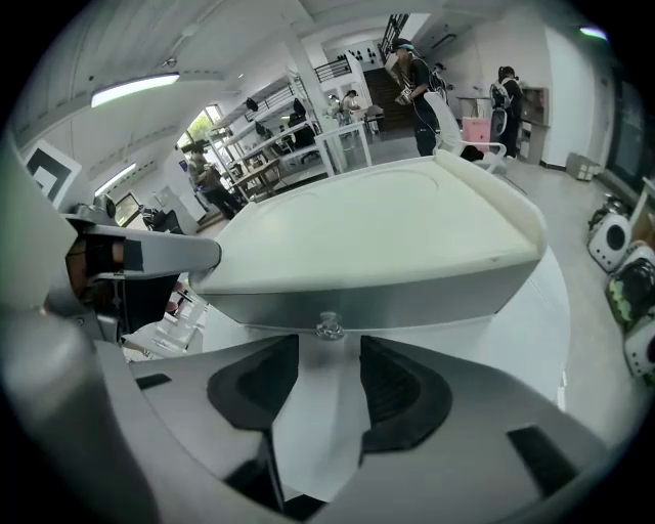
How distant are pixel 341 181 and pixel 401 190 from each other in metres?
0.07

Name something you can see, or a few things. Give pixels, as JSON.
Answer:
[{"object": "small knob", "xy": [328, 328]}]

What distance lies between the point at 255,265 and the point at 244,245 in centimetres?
4.0

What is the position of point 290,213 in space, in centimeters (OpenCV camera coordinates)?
(-3.7, -4.4, 13.7)

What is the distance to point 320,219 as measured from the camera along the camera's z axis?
0.11 m

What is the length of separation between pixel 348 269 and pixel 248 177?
8.919 feet

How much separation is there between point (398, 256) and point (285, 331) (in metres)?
0.13

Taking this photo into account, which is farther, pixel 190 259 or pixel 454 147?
pixel 454 147

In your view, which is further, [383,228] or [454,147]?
[454,147]

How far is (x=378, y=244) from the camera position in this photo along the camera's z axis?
0.249ft

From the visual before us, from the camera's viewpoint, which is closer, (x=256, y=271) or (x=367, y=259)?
(x=367, y=259)

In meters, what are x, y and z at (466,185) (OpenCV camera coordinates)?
(0.097, -0.053, 0.082)

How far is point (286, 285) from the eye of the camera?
3.18 inches

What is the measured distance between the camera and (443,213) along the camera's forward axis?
0.239 ft

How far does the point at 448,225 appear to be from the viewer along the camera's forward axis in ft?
0.22

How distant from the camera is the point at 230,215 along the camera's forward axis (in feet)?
11.26

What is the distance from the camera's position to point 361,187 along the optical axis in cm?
12.5

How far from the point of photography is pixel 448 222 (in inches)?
2.66
